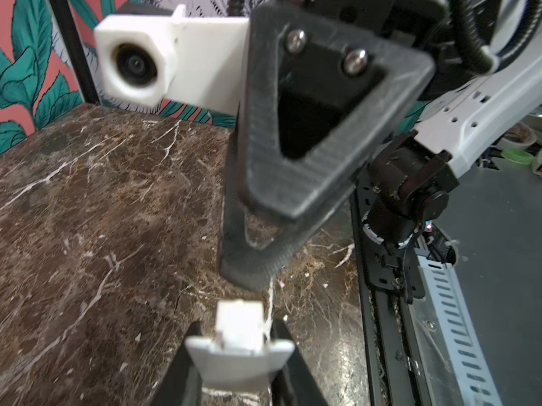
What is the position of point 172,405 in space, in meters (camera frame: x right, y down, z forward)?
(-0.023, 0.044, 0.058)

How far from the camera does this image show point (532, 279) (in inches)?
16.28

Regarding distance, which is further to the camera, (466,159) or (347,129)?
(466,159)

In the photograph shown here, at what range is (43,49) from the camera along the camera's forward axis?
1.701 ft

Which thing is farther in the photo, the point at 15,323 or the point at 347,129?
the point at 15,323

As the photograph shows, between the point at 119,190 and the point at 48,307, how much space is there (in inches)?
7.95

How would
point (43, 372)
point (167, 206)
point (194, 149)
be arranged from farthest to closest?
1. point (194, 149)
2. point (167, 206)
3. point (43, 372)

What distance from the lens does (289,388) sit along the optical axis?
0.225 ft

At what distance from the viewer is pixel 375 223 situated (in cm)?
39.9

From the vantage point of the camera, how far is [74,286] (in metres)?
0.300

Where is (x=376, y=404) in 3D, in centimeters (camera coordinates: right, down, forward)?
(10.4, 19.0, 28.1)

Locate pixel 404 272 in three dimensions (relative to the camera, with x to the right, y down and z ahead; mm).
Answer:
(181, 89, 382)

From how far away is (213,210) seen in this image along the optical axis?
0.423 m

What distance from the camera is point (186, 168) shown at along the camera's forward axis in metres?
0.487

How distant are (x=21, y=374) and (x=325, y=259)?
0.383 m

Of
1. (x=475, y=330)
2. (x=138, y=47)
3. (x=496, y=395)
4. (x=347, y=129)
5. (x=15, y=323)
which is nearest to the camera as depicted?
(x=347, y=129)

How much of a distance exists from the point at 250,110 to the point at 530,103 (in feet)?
1.168

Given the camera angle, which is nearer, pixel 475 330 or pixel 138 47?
pixel 138 47

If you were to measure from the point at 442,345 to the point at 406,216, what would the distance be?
143 mm

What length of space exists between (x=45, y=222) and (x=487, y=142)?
605 millimetres

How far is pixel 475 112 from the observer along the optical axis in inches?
11.69

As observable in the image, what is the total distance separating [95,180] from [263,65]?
0.484 metres

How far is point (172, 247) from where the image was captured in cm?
36.1
